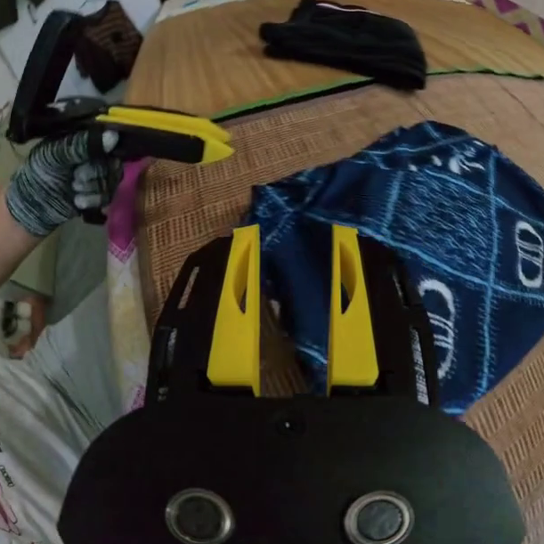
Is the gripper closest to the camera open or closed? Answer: It is open.
What depth does the camera see the spot at (457, 168) at, in m? Answer in a sentence. Answer: The image puts the spot at (457, 168) at a depth of 0.223 m.
Say the depth of the folded blue patterned long sleeve seen at (447, 223). I need it in m. Answer in a sentence. Answer: Relative to the camera, the folded blue patterned long sleeve seen at (447, 223) sits at a depth of 0.206 m.
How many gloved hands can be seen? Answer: One gloved hand.
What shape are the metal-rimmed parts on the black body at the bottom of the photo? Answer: They are round.
Give me the range from the camera to the black bundled garment seen at (349, 36). I need it in m. Answer in a sentence. Answer: From the lens, the black bundled garment seen at (349, 36) is about 0.308 m away.
